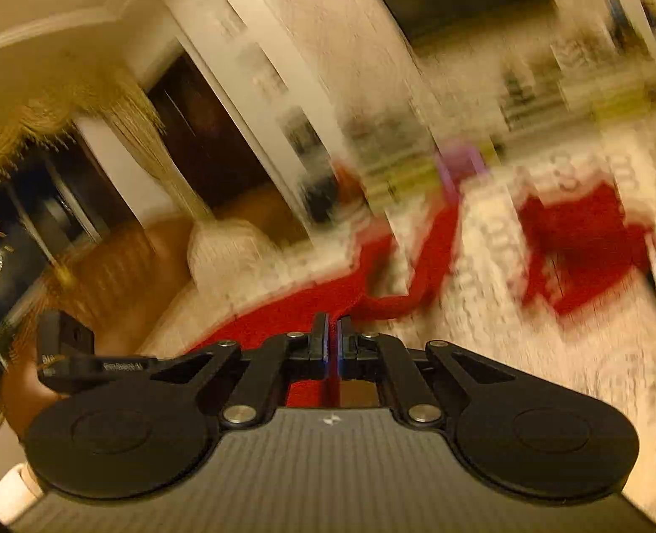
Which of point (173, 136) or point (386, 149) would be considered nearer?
point (386, 149)

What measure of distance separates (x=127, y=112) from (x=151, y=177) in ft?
2.349

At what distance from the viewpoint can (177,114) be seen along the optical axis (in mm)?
2403

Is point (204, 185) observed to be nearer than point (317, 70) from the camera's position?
No

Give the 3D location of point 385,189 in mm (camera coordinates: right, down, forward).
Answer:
(387, -510, 2016)

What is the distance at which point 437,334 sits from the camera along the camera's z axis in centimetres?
48.6

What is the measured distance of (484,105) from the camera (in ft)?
5.360

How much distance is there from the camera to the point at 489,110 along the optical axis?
1522 millimetres

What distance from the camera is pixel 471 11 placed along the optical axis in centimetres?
131.0

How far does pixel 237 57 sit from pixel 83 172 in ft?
5.726

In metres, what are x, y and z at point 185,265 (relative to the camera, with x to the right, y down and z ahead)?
(-0.906, 0.002, 1.844)

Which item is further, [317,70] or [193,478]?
[317,70]

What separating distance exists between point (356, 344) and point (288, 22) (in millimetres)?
2449

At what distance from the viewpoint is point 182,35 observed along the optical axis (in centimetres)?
191.2

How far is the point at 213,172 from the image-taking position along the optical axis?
104.72 inches

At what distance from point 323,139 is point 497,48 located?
1471 mm

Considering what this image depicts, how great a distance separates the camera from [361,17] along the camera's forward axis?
5.288 feet

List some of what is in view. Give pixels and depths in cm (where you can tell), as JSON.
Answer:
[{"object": "white cushion", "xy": [222, 252], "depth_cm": 164.9}, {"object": "red garment", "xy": [579, 244]}, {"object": "fringed curtain", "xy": [134, 116], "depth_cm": 230.4}, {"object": "brown sofa", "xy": [112, 267], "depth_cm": 161.6}]
